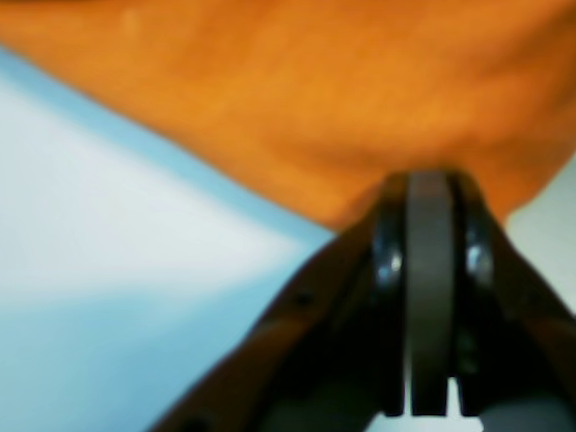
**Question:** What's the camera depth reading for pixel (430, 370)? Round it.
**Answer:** about 4in

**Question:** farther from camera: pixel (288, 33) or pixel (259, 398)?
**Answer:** pixel (288, 33)

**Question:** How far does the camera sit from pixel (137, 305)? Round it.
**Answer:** about 6in

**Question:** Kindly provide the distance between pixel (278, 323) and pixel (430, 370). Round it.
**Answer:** about 1in

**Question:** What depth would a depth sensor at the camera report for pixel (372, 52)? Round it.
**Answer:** about 5in

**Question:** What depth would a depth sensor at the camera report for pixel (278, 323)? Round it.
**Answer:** about 3in

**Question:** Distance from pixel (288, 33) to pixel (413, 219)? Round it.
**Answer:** about 2in

